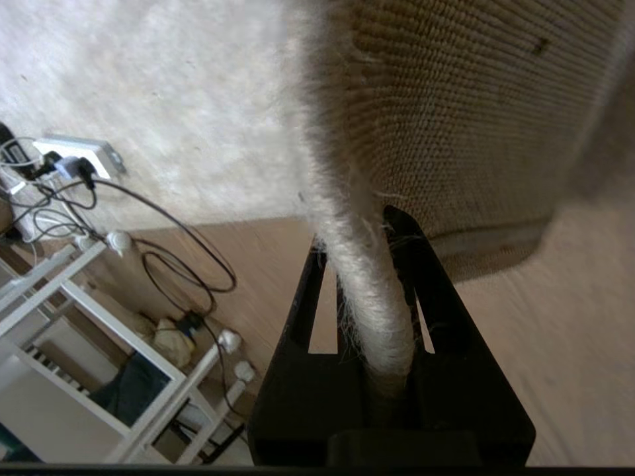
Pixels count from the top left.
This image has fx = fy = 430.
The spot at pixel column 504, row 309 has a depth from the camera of 50 cm.
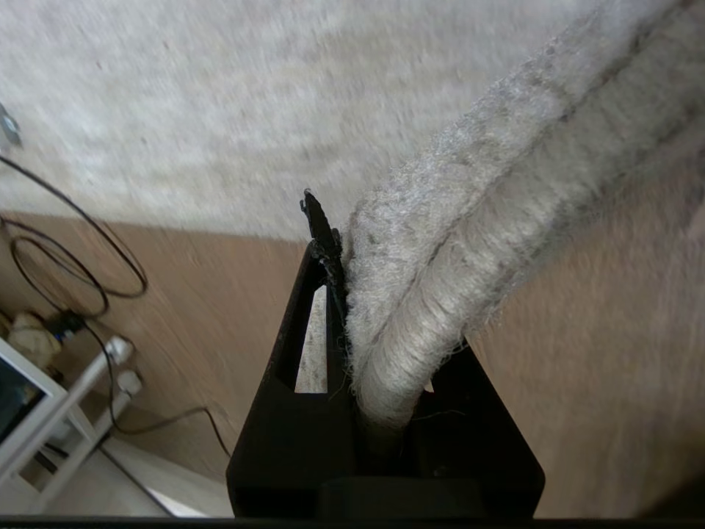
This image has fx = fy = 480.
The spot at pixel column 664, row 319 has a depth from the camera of 43 cm.
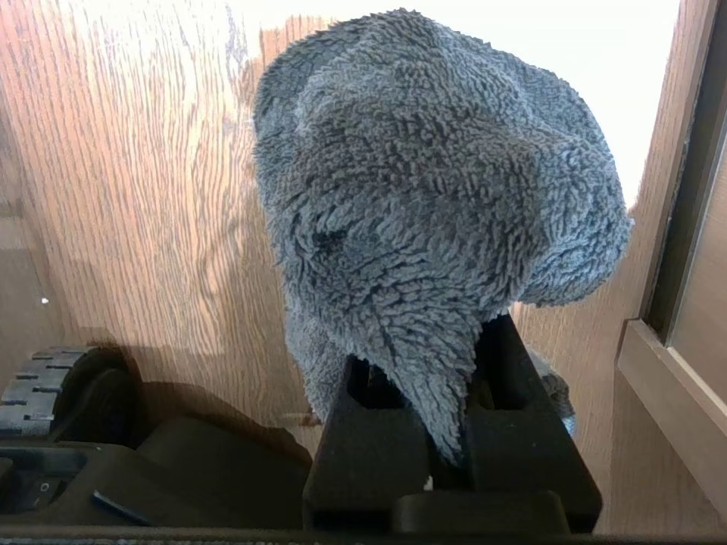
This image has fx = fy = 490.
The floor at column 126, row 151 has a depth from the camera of 45 cm.
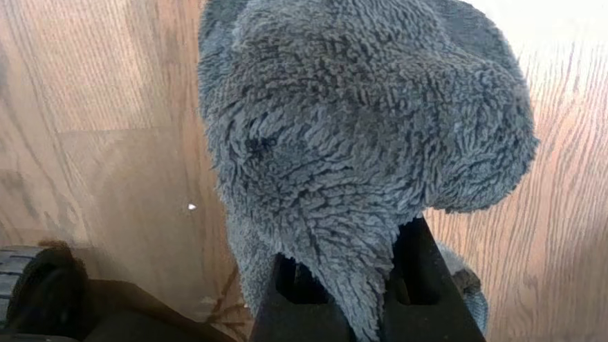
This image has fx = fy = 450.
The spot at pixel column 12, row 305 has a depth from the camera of 42 cm.
